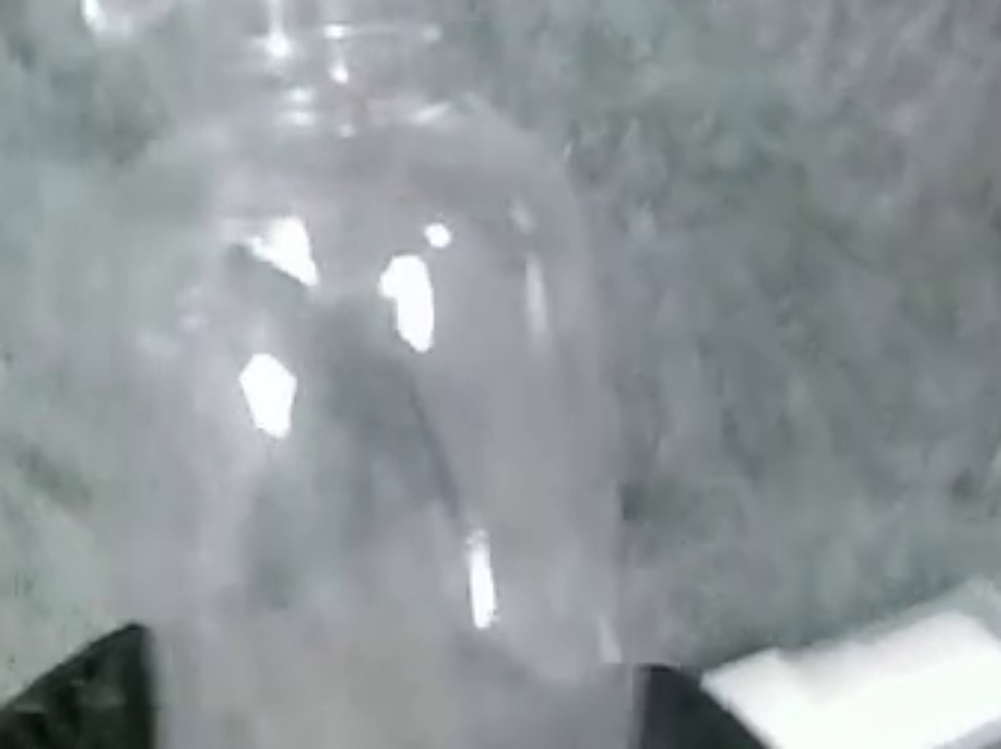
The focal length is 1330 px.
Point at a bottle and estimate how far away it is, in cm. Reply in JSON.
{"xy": [295, 420], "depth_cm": 14.2}
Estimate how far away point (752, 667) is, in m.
0.160
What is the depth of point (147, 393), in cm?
15.0
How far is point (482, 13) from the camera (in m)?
0.131
